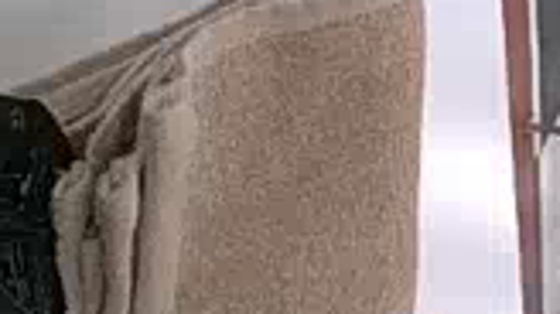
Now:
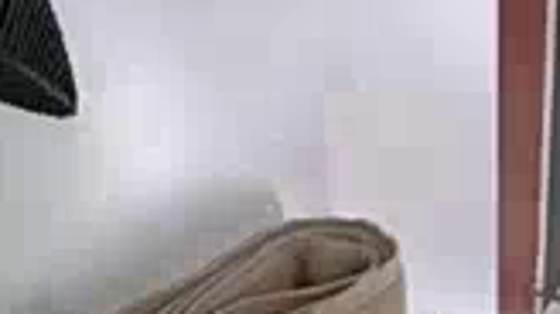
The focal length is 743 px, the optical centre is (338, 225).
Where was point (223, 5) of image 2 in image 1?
out of view
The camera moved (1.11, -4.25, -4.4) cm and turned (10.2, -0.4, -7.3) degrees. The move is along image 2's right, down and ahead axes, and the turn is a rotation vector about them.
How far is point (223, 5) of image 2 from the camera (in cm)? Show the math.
Same point in image 1: out of view, so can't triangulate
Depth by eye ≈ 28.2 cm
